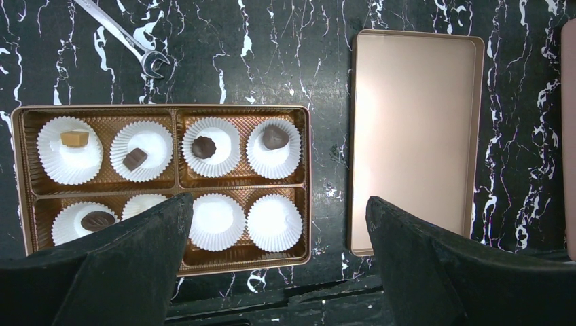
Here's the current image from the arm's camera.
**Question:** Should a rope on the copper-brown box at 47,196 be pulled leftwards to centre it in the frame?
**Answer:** no

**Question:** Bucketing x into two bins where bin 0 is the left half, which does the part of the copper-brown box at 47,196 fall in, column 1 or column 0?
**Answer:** column 0

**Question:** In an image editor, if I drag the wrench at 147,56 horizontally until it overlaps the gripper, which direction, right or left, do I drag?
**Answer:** right

